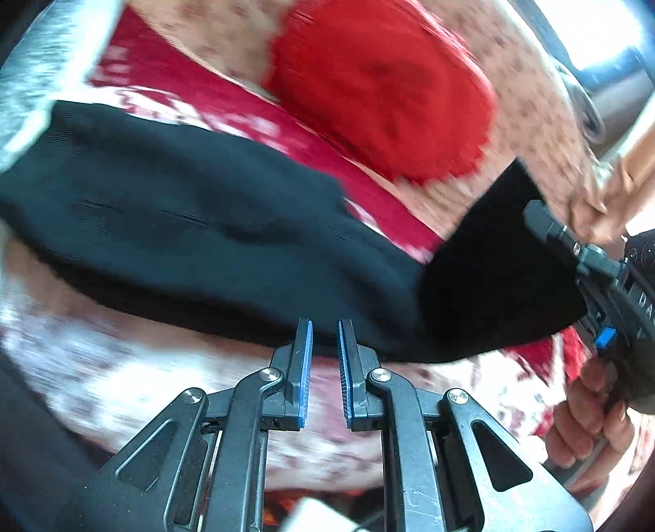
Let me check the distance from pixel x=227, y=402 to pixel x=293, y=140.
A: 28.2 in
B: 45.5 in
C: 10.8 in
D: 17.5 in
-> C: 10.8 in
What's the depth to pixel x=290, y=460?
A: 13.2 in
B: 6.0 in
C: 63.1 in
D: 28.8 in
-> B: 6.0 in
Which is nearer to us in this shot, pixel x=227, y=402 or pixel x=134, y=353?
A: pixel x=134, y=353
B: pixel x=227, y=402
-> B: pixel x=227, y=402
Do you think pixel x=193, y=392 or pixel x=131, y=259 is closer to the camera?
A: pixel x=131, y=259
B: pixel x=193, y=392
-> B: pixel x=193, y=392
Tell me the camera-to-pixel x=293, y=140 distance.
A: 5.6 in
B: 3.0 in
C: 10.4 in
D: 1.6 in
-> C: 10.4 in
